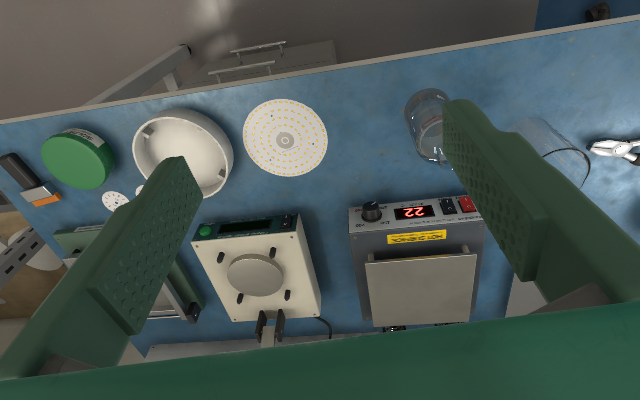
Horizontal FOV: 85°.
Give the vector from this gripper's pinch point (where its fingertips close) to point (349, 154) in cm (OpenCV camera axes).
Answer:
(4.7, -4.9, 37.9)

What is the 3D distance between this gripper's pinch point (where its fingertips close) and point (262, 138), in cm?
38.5

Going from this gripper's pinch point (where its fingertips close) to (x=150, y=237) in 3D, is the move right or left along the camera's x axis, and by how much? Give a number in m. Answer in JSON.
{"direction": "left", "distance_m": 0.052}

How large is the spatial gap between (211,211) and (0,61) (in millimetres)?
1237

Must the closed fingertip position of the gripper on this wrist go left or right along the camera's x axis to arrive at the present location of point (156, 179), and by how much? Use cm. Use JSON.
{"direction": "left", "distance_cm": 5.8}

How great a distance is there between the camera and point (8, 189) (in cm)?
59.6

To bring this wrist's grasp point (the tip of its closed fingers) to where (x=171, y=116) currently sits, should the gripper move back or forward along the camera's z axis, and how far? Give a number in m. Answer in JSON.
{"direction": "forward", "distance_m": 0.322}

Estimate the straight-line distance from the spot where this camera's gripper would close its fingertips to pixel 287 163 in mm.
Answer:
397

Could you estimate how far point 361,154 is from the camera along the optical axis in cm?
52.3

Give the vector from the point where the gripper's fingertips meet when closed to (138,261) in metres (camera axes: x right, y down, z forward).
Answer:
(-0.052, 0.038, -0.039)

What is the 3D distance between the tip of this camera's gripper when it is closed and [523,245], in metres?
0.09

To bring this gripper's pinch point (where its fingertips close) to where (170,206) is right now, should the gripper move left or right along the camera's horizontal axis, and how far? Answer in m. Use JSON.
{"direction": "left", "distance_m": 0.052}

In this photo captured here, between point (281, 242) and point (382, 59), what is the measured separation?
30.8cm

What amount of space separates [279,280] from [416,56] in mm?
403

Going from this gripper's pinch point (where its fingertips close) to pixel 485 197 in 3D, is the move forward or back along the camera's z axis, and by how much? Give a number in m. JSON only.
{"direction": "back", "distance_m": 0.043}

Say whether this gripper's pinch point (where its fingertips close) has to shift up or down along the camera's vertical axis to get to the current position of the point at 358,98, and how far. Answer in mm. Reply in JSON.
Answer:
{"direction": "up", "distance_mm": 118}

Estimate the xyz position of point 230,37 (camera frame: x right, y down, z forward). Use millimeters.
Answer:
(-293, -533, 1148)

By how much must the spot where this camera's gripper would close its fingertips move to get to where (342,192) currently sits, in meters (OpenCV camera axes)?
(0.039, 0.007, 0.421)

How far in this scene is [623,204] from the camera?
0.55m

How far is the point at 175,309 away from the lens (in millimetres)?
689
